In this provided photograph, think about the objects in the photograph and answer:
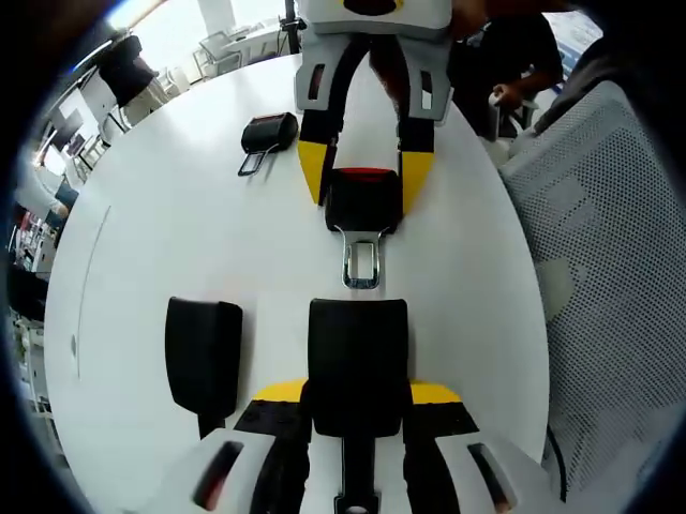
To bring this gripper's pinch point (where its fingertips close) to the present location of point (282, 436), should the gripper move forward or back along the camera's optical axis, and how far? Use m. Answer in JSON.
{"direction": "back", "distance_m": 0.056}

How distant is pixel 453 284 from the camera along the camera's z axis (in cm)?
14.1

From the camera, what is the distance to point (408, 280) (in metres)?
0.143

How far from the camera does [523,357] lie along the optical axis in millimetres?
121

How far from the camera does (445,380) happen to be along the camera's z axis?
0.121 meters

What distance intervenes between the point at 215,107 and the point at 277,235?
316 mm

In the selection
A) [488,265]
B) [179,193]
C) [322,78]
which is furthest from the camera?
[179,193]

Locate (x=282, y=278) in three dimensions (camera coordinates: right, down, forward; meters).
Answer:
(-0.047, 0.004, 0.146)

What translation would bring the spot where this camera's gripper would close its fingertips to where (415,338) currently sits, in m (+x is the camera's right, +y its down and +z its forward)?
(0.034, -0.018, 0.015)

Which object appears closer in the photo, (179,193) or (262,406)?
(262,406)

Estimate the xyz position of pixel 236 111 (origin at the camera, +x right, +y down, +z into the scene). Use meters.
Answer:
(-0.169, -0.231, 0.233)

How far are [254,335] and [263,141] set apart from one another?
16.9 cm

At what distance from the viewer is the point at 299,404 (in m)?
0.080

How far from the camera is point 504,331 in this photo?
129 millimetres

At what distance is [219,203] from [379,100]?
221 mm

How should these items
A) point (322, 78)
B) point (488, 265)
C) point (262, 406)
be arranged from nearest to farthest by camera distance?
1. point (262, 406)
2. point (322, 78)
3. point (488, 265)

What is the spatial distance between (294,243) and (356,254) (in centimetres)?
4.4

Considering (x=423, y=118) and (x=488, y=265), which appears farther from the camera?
(x=488, y=265)

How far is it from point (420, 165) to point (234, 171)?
170 mm

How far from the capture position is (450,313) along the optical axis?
0.135 meters

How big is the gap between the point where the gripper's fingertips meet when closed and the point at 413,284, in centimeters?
6.7

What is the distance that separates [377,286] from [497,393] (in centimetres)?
11.3

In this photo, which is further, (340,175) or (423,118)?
(340,175)

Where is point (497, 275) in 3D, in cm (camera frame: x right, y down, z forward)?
(10.5, 0.2, 14.2)

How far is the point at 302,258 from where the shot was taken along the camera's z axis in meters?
0.150

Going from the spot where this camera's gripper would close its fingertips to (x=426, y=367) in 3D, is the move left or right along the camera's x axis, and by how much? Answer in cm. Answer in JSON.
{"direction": "right", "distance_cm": 4.0}

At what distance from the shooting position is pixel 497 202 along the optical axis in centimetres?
16.4
